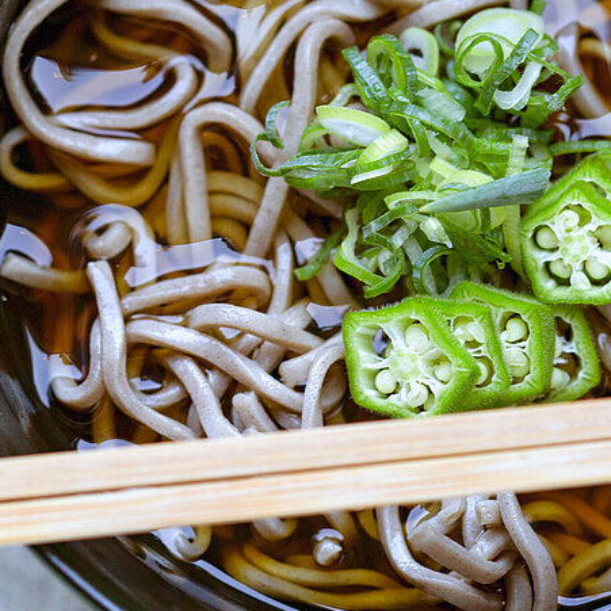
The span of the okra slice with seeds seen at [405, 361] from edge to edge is 0.020 metres.
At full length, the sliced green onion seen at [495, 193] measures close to 0.018 metres.
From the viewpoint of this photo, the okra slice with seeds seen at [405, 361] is 0.218 metres away.
